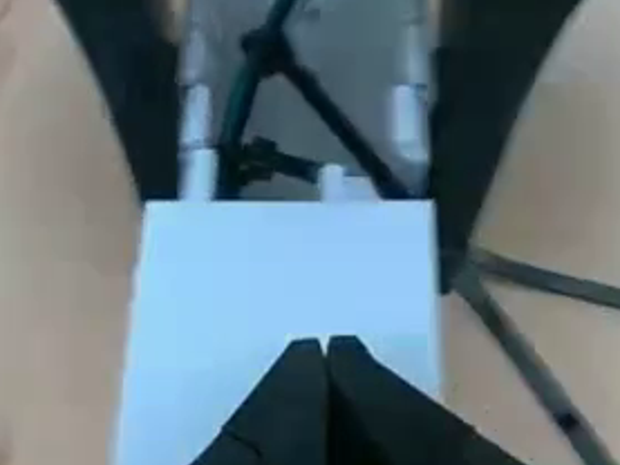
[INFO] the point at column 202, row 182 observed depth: 13.7 centimeters
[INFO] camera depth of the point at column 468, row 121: 14.8 centimeters
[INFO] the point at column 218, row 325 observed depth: 11.2 centimeters
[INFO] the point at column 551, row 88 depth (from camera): 19.1 centimeters
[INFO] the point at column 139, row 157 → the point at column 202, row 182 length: 1.4 centimeters
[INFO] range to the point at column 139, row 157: 14.1 centimeters
